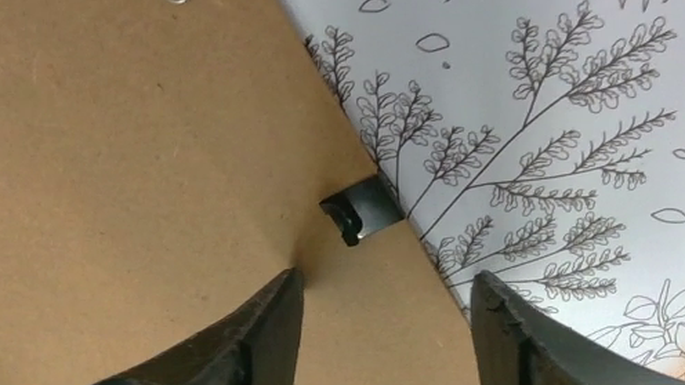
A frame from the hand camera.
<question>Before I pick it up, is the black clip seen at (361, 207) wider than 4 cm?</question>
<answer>No</answer>
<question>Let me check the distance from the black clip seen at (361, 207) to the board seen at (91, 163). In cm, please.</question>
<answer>It's about 7.2 cm.</answer>
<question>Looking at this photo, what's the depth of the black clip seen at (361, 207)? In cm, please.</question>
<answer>About 14.2 cm.</answer>
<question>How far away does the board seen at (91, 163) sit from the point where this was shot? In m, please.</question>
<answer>Approximately 0.142 m.</answer>
